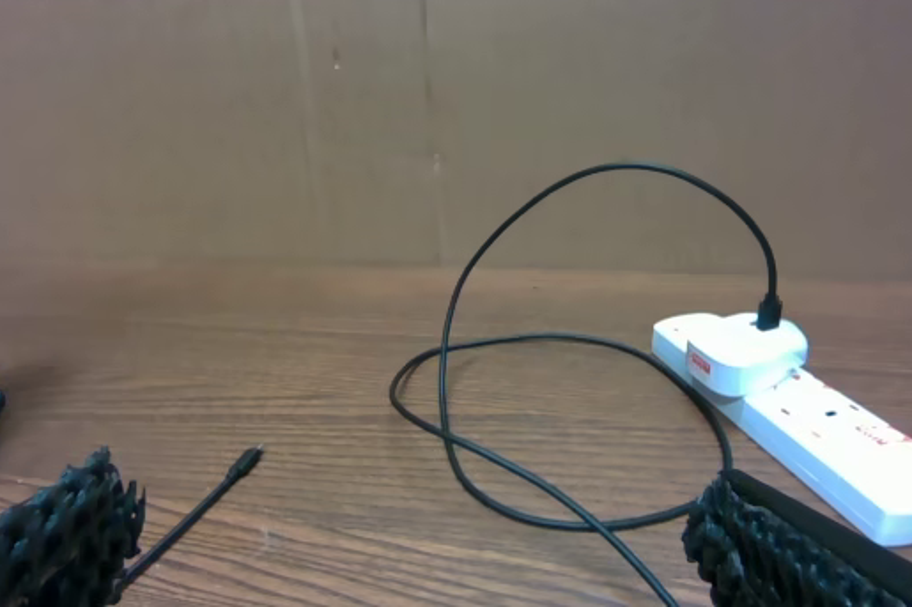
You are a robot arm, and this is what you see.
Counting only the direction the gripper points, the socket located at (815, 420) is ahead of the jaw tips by 20.4cm.
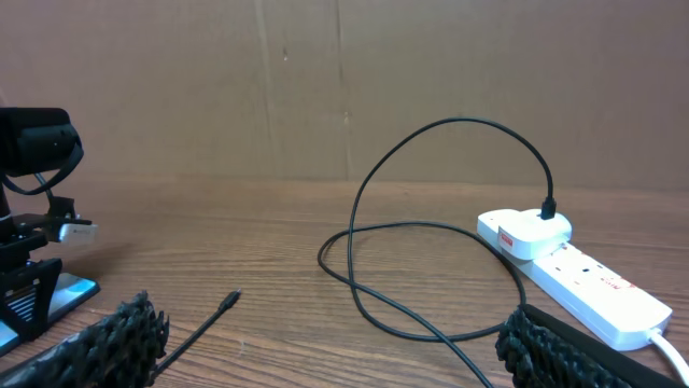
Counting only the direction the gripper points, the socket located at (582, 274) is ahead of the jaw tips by 20.3cm.
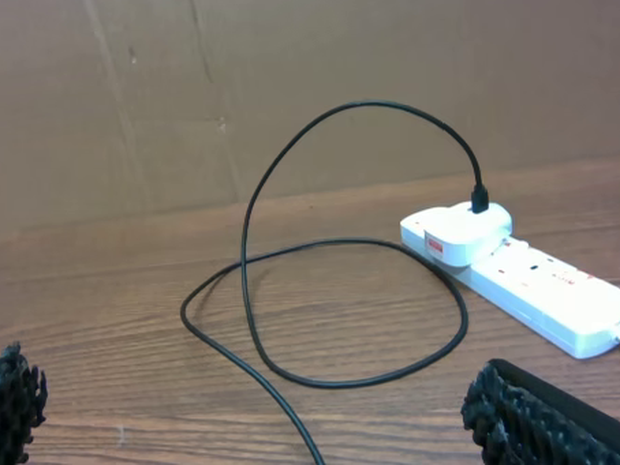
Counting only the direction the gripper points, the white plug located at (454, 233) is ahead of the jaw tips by 26.2cm.
